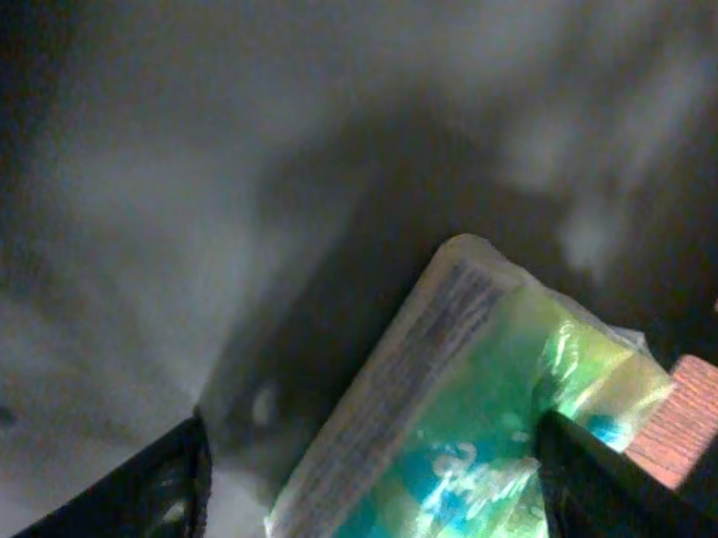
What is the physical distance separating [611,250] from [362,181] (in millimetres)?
59

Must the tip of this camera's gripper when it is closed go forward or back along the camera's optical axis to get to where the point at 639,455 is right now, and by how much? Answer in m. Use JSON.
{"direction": "forward", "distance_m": 0.084}

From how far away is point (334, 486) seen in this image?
92mm

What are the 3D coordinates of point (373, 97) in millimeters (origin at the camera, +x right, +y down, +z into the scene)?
(2, -29, 82)

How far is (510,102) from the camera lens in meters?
0.088

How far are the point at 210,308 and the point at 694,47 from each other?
4.19 inches

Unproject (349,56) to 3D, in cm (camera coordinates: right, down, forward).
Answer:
(-0.2, -3.5, 7.9)

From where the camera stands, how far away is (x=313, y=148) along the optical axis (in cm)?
8.2

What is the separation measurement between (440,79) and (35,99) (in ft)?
0.204

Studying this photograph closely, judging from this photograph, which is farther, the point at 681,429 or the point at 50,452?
the point at 681,429

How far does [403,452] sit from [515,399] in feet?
0.070

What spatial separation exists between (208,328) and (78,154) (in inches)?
1.36

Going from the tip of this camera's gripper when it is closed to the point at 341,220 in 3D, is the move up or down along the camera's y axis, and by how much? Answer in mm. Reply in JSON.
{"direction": "up", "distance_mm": 43}

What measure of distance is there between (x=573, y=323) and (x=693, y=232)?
4.7 cm

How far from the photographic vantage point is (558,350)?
0.080m

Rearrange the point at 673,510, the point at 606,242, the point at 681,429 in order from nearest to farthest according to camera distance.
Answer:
the point at 673,510 → the point at 606,242 → the point at 681,429

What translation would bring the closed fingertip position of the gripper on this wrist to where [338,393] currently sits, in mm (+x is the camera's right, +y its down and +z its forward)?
(-7, -9, 4)

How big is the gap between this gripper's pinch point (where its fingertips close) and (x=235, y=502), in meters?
0.033

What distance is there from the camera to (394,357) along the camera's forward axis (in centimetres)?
9.1

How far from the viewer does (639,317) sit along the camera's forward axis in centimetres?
10.7

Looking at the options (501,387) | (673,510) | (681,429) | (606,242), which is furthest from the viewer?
(681,429)

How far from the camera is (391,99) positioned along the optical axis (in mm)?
82

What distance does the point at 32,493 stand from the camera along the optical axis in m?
0.090

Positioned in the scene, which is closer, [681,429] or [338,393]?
[338,393]

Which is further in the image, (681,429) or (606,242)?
(681,429)

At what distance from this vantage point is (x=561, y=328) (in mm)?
79

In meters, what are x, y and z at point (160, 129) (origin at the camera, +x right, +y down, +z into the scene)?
(-0.030, -0.022, 0.076)
